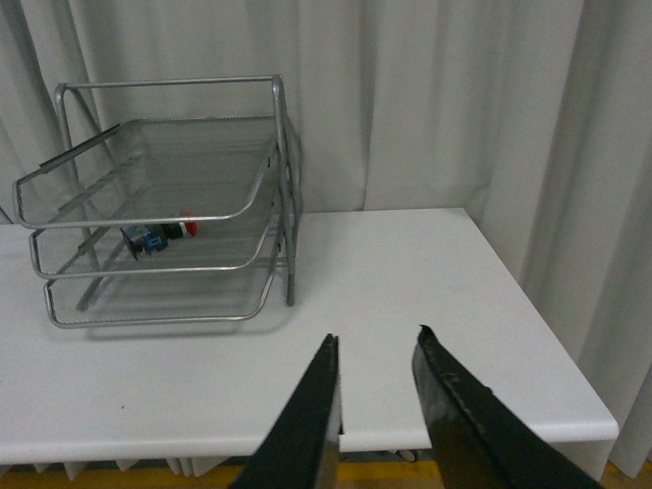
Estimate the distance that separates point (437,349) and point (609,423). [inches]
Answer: Just about 15.4 inches.
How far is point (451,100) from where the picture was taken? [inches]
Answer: Roughly 25.7 inches.
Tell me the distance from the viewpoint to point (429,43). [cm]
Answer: The camera is 61.8 centimetres from point (429,43).
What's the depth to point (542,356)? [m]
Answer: 0.446 metres, roughly.
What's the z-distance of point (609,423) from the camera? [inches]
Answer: Roughly 14.6 inches from the viewpoint.
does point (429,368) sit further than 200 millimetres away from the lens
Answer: No.
